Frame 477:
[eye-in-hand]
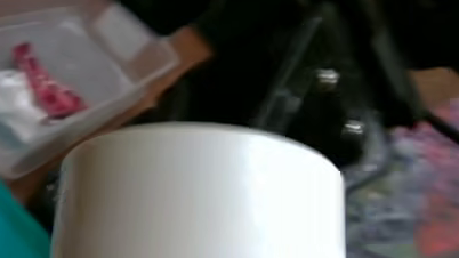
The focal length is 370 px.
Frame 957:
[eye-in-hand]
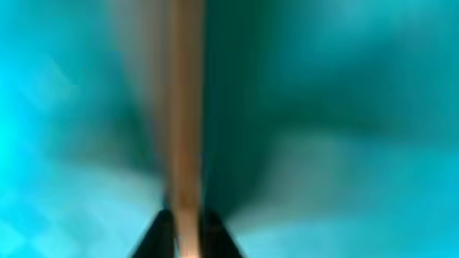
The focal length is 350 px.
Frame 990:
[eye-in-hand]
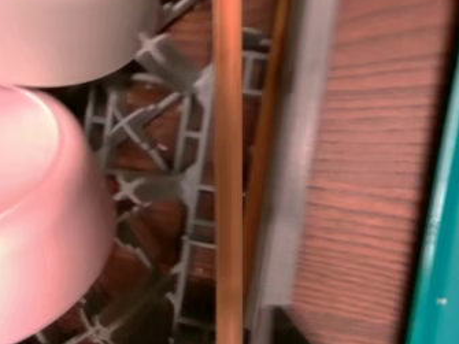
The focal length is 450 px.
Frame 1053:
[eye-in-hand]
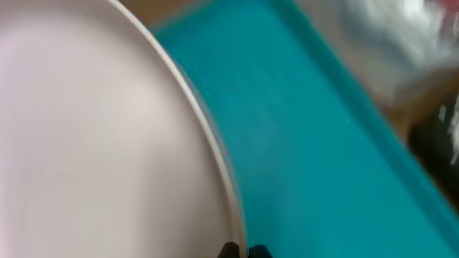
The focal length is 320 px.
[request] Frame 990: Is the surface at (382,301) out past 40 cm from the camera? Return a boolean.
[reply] False
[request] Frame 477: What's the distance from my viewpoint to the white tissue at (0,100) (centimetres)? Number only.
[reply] 37.2
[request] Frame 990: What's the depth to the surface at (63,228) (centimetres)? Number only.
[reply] 16.1
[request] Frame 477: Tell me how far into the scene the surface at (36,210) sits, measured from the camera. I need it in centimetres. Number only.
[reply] 36.5
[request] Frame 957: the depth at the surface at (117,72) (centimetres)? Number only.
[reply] 8.1
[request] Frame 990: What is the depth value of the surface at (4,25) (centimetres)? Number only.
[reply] 15.1
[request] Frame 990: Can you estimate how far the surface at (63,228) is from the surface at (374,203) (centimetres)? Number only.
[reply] 16.1
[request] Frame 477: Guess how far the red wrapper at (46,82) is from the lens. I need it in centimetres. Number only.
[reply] 43.9
